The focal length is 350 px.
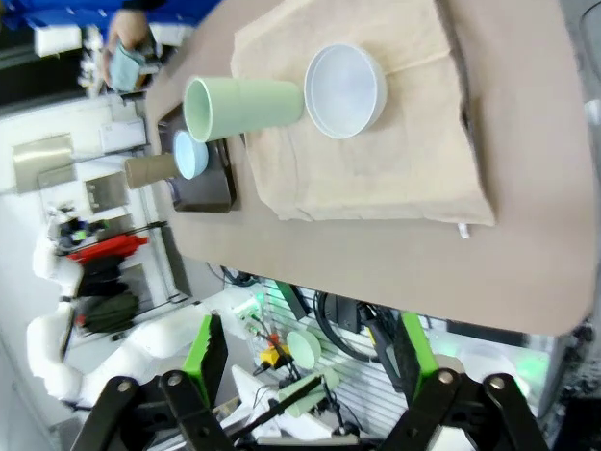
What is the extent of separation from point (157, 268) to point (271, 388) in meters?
3.800

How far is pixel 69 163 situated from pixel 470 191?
466.2cm

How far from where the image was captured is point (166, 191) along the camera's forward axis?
112.5 cm

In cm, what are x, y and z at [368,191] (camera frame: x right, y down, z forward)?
(8.8, -4.4, 44.5)

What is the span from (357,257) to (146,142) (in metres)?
4.357

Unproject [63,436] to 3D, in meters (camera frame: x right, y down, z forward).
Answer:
(-3.556, 3.118, 3.663)

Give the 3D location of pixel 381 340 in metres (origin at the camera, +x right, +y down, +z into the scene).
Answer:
(0.164, 0.235, 0.674)

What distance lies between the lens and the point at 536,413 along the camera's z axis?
451 millimetres

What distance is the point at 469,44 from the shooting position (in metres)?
0.299

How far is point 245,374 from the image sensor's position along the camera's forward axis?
1284 millimetres

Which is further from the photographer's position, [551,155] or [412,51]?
[412,51]

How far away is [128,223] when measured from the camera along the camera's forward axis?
425.0 centimetres

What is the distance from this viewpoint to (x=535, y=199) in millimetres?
296

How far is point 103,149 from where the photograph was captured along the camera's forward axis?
387.3 centimetres

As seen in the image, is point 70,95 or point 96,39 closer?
point 96,39

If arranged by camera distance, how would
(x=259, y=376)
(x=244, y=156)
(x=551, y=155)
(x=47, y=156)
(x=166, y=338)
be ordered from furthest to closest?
(x=47, y=156), (x=259, y=376), (x=166, y=338), (x=244, y=156), (x=551, y=155)

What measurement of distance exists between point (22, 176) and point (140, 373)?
404.8cm

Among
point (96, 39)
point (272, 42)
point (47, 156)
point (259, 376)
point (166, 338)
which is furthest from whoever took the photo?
point (47, 156)

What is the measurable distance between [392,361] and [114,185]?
438.6 cm

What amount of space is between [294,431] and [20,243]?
4.264 metres

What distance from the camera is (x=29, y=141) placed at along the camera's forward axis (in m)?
3.367

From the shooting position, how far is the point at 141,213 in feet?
14.232

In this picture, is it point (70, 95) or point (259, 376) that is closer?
point (259, 376)
